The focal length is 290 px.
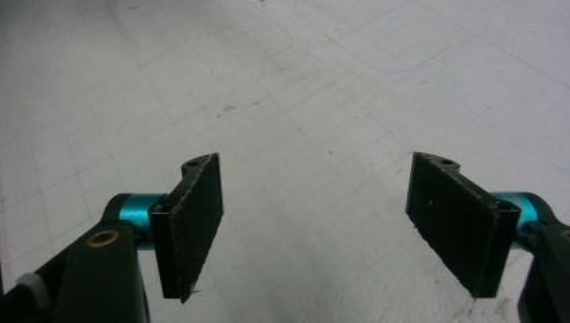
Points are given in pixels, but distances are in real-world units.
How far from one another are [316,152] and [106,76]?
0.193m

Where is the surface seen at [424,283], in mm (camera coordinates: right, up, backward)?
(70, -61, -146)

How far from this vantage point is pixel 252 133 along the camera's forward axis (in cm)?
20.4

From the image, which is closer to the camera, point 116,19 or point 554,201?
point 554,201

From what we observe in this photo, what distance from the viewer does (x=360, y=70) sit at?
23.1 centimetres

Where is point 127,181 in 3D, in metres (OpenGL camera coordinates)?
(-0.103, -0.013, -0.190)

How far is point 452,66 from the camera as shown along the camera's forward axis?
0.228 meters

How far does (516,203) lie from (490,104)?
0.164 meters

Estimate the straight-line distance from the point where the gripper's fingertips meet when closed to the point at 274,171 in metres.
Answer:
0.076

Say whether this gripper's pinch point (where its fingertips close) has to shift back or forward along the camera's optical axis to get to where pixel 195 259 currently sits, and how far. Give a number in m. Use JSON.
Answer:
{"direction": "back", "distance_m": 0.033}

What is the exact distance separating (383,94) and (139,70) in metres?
0.202

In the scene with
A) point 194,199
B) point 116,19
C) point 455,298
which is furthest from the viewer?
point 116,19

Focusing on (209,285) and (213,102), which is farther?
(213,102)

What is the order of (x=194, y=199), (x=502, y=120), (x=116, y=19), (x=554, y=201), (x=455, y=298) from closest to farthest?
(x=194, y=199), (x=455, y=298), (x=554, y=201), (x=502, y=120), (x=116, y=19)

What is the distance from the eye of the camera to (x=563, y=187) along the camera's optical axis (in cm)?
16.8

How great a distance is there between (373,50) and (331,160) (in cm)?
11.6

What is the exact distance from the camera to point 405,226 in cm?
16.2

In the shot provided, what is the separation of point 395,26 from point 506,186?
0.164 metres

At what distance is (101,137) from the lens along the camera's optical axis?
0.693 ft

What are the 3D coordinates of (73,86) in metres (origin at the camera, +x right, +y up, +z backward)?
(-0.178, 0.062, -0.244)

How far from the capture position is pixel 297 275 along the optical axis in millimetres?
152

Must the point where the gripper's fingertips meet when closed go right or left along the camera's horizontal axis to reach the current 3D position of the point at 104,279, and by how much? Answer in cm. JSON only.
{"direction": "left", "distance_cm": 4.2}

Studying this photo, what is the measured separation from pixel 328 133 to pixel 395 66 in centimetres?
8.7

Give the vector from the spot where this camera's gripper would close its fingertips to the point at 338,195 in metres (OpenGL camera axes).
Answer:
(0.023, -0.014, -0.062)

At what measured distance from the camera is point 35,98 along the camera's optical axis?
239mm

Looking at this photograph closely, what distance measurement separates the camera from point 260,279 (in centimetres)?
15.2

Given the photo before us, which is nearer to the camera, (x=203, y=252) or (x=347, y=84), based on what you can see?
(x=203, y=252)
